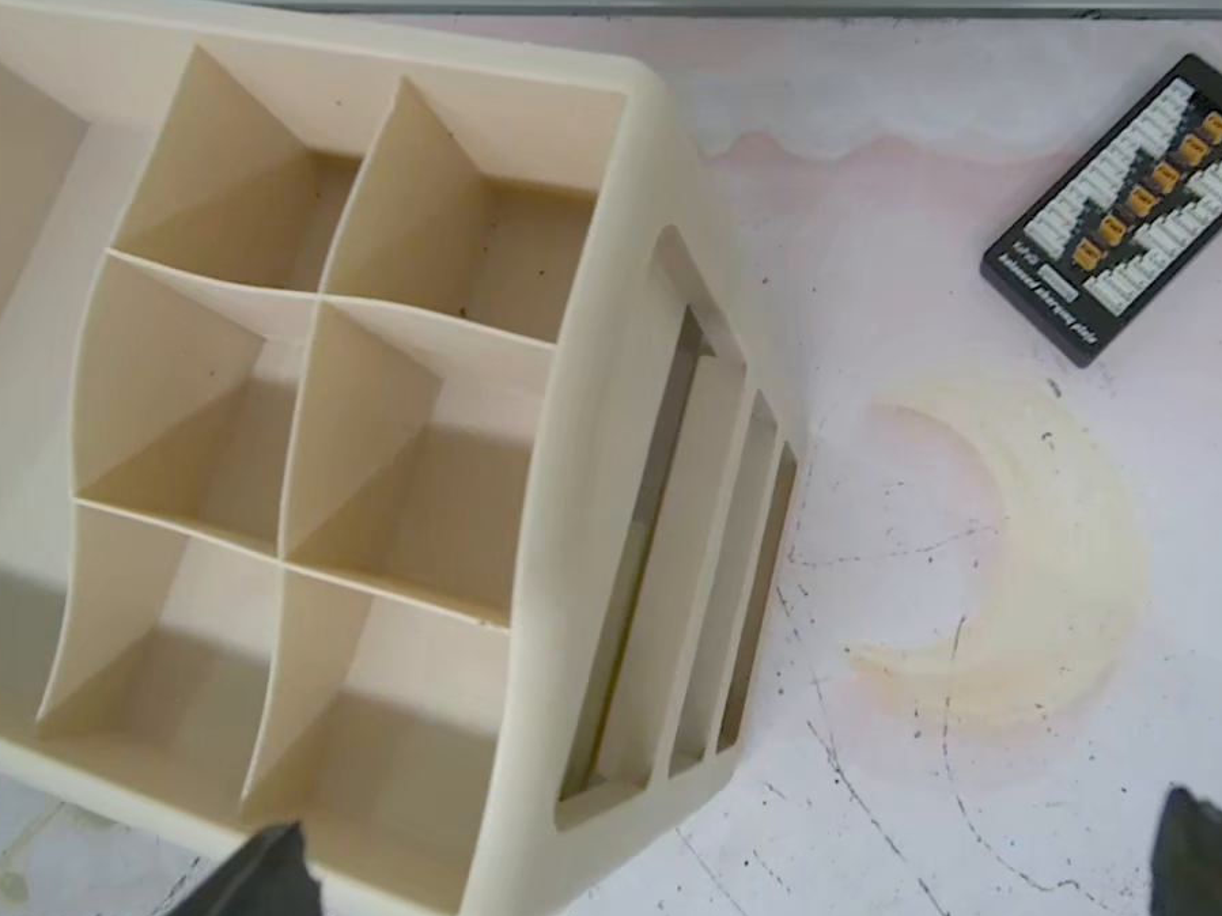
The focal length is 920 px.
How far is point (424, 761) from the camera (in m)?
0.201
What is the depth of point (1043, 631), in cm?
39.8
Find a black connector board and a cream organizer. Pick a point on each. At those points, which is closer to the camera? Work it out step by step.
Black connector board: pixel (1198, 148), depth ≈ 42.9 cm
Cream organizer: pixel (428, 454), depth ≈ 22.1 cm
Comparison: 22.1 < 42.9
Closer to the camera: cream organizer
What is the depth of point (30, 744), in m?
0.194
